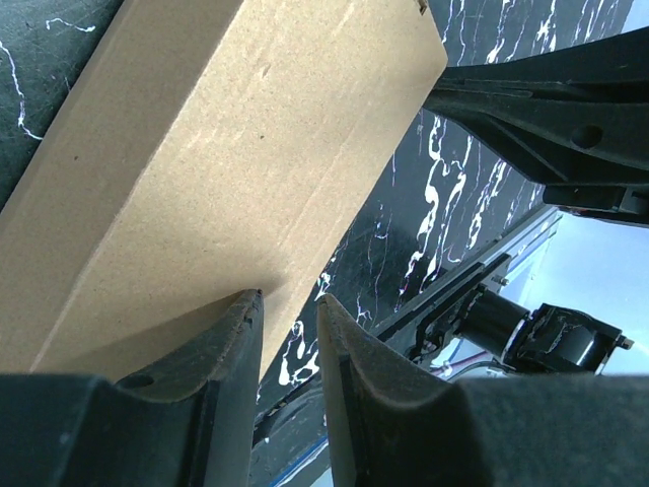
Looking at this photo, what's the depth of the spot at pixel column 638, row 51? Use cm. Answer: It's roughly 14.8 cm from the lens.
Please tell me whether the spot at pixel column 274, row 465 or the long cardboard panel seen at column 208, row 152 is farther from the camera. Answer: I think the spot at pixel column 274, row 465.
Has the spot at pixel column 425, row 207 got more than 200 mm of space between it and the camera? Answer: Yes.
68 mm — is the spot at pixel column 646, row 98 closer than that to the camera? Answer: No.
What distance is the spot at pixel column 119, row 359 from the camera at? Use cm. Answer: Approximately 11.6 cm.
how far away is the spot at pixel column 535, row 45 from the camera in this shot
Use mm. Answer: Estimated at 364 mm.
